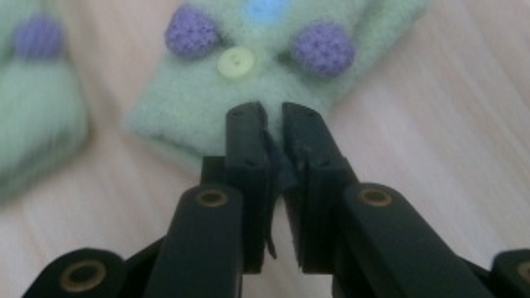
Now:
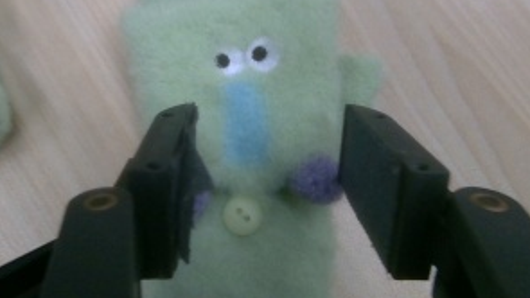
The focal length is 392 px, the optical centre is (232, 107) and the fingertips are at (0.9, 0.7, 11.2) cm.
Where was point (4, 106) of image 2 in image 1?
[82, 115]
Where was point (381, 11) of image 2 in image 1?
[466, 21]
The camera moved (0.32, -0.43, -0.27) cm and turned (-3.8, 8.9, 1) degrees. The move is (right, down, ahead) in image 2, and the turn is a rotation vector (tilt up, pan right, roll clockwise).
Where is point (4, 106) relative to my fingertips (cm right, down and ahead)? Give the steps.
Match in image 1: (82, 115)
Lens distortion: small
Without the rotation = (82, 115) rotated by (3.8, -8.9, -1) degrees = (7, 92)
Disparity in y = 92 - 106 = -14 px
Pixels from centre = 92 - 107 = -15 px
Depth = (focal length × move down - pixels from centre × move ahead) / disparity = (392 × (-0.43) - (-15) × (-0.27)) / (-14) = (-168.56 - 4.05) / (-14) = -172.61 / (-14) = 12.3 cm
Right of the camera = (x - centre x) × depth / focal length = (4 - 232) × 12.3 / 392 = -7.2 cm
Down from the camera = (y - centre y) × depth / focal length = (106 - 107) × 12.3 / 392 = 0.0 cm
Offset = (right, down, depth) - fingertips = (-7.2, 0.0, 12.3) - (0.9, 0.7, 11.2) = (-8.1, -0.7, 1.1) cm
Would the fingertips close on that exact spot? no
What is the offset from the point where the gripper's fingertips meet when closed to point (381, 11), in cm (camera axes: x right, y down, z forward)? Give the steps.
Match in image 1: (466, 21)
Lens distortion: small
Without the rotation = (466, 21) rotated by (3.8, -8.9, -1) degrees = (391, -3)
Disparity in y = -3 - 11 = -14 px
Pixels from centre = -3 - 107 = -110 px
Depth = (focal length × move down - pixels from centre × move ahead) / disparity = (392 × (-0.43) - (-110) × (-0.27)) / (-14) = (-168.56 - 29.7) / (-14) = -198.26 / (-14) = 14.2 cm
Right of the camera = (x - centre x) × depth / focal length = (381 - 232) × 14.2 / 392 = 5.4 cm
Down from the camera = (y - centre y) × depth / focal length = (11 - 107) × 14.2 / 392 = -3.5 cm
Offset = (right, down, depth) - fingertips = (5.4, -3.5, 14.2) - (0.9, 0.7, 11.2) = (4.5, -4.2, 3.0) cm
Would the fingertips close on that exact spot? no
